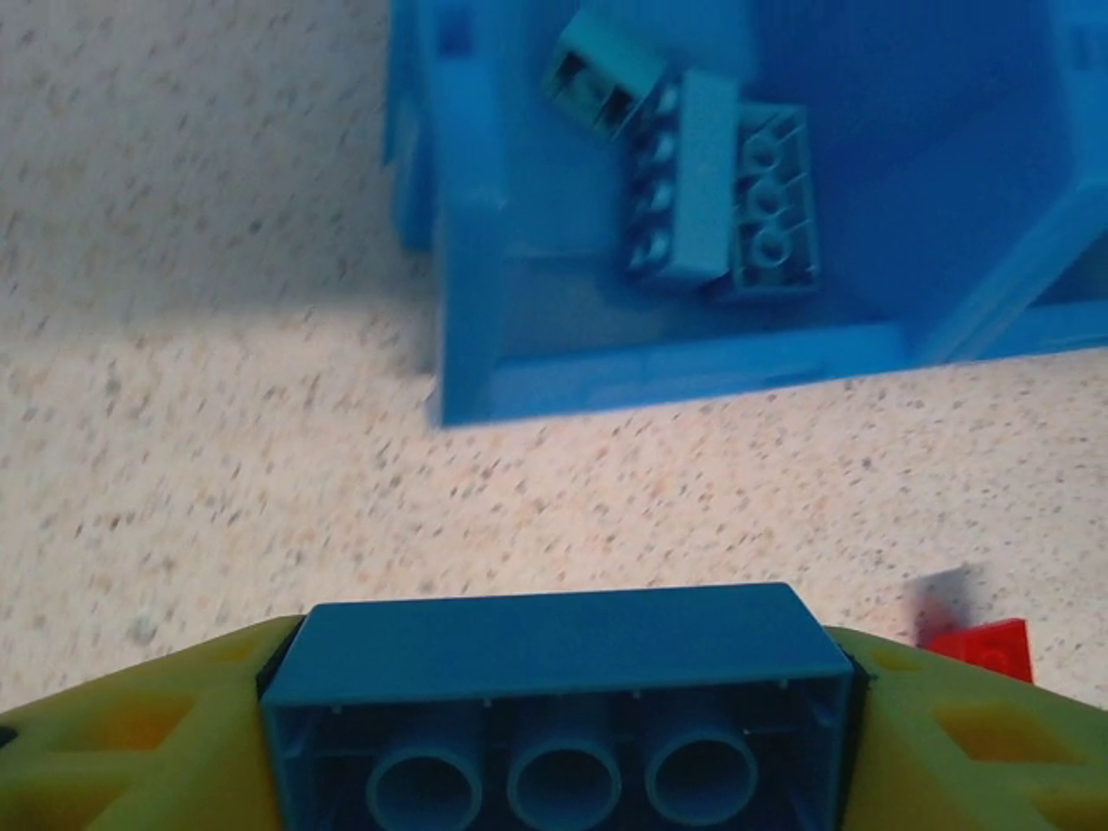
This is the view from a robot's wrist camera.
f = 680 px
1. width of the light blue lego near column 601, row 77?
~31 mm.
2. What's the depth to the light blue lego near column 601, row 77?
~210 mm.
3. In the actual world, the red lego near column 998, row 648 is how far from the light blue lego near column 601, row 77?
~245 mm.
